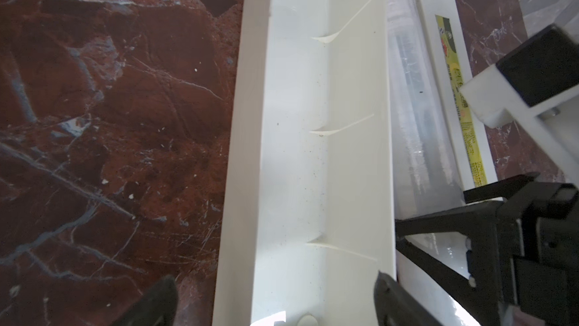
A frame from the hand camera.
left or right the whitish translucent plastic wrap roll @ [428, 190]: right
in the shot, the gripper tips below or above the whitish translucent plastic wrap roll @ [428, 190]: below
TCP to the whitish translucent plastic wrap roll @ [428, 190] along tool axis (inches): 3.2
